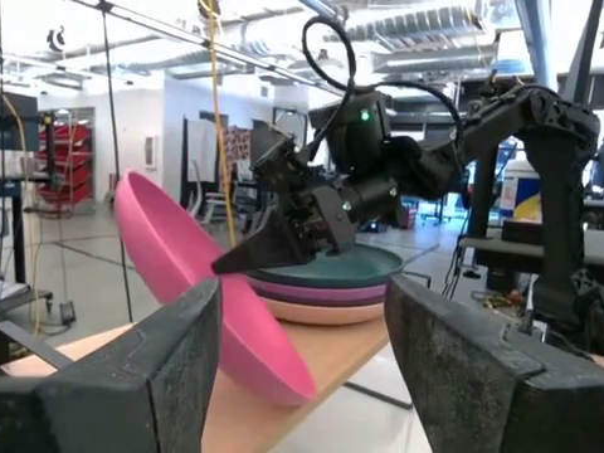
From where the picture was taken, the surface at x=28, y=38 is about 15.3 feet away.
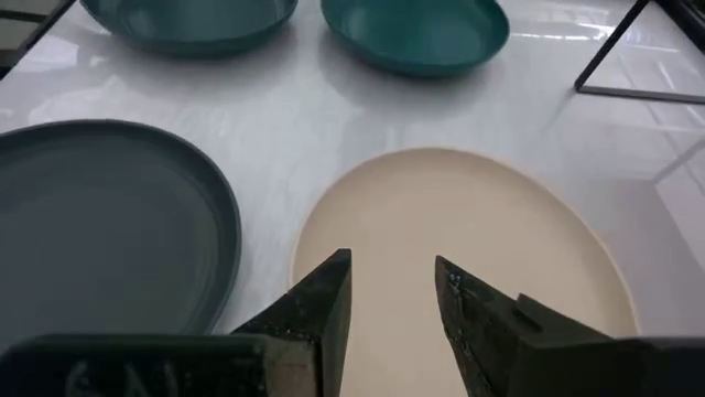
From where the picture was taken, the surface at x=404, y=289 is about 0.7 feet away.
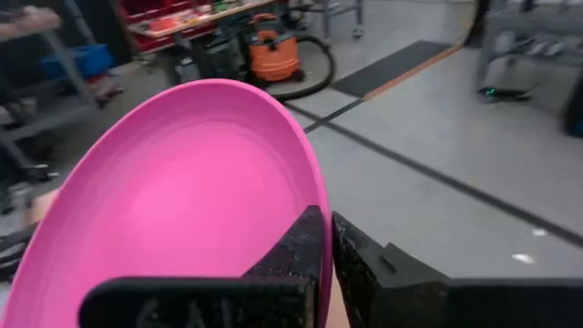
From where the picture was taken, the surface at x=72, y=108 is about 7.2 feet away.
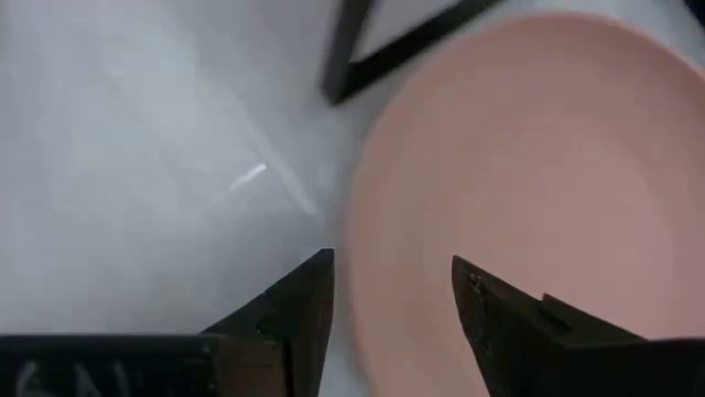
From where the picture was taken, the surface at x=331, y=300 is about 0.3 feet away.
